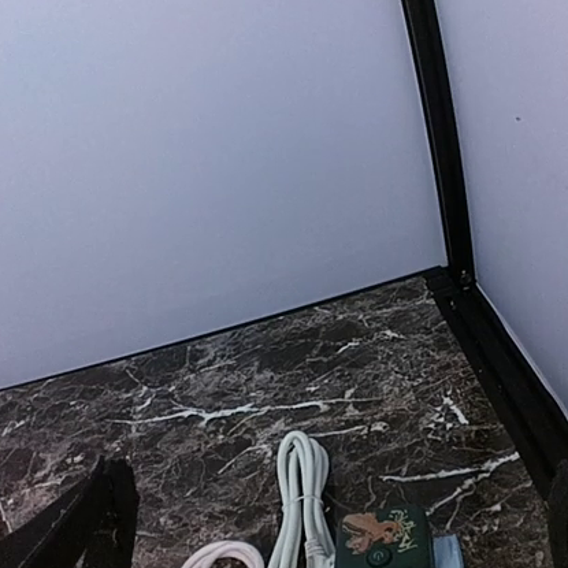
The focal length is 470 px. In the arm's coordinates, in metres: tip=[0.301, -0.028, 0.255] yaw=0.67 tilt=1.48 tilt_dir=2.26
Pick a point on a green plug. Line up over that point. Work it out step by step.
Green plug: pixel (385, 546)
Going straight down, the gripper lands: below the picture
Offset right in the picture ~ -0.020 m
Offset up in the picture ~ 0.067 m
Picture right, in the arm's axes = (cos(yaw), sin(yaw)) = (cos(0.67), sin(0.67)) = (0.784, 0.621)
Picture up, in the arm's axes = (-sin(yaw), cos(yaw)) = (-0.621, 0.784)
Move = offset right * picture right + offset up * picture up = -0.020 * (0.784, 0.621) + 0.067 * (-0.621, 0.784) = (-0.057, 0.040) m
Goal = tip + move = (0.301, -0.028) + (-0.057, 0.040) = (0.244, 0.012) m
Distance to move = sqrt((-0.057)**2 + 0.040**2) = 0.070 m
Lined up before the move (within 0.02 m)? 0.070 >= 0.02, so no
